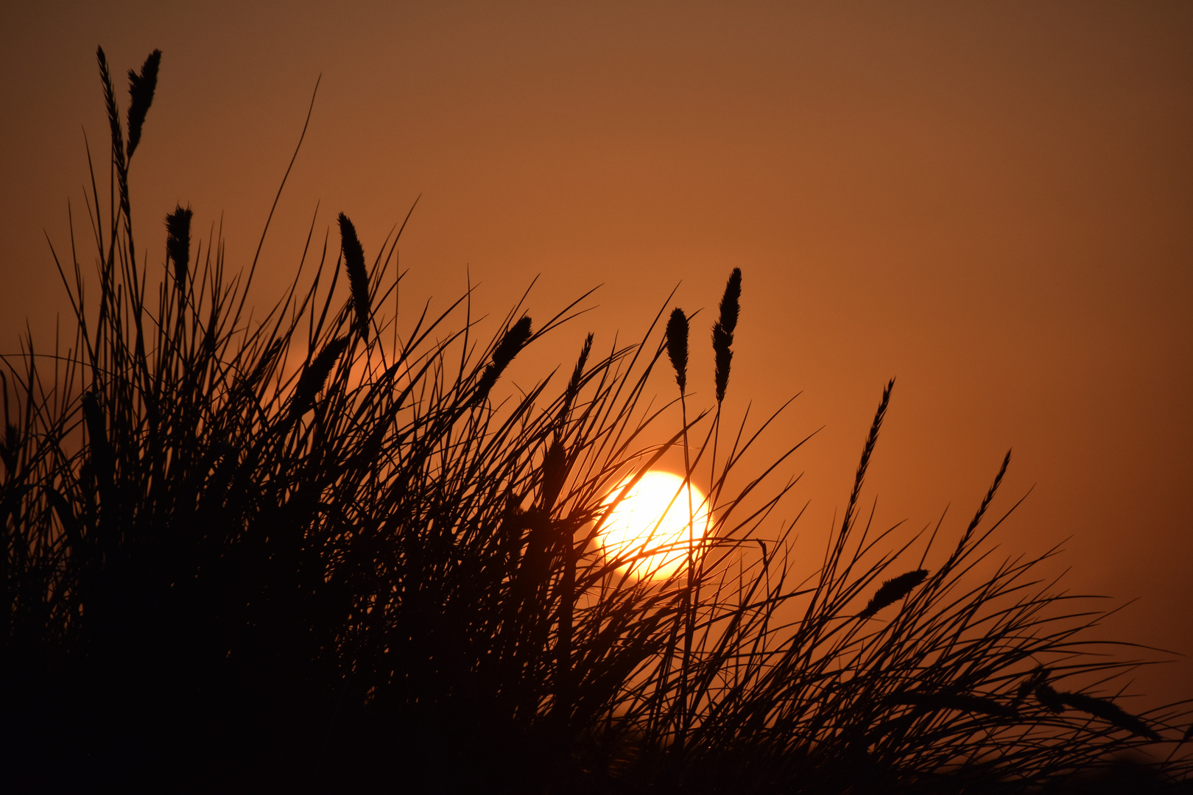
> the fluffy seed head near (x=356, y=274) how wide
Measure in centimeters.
2.2 centimeters
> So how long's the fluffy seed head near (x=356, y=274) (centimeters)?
14.0 centimeters
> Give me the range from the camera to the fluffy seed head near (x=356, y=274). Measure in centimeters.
104.7 centimeters
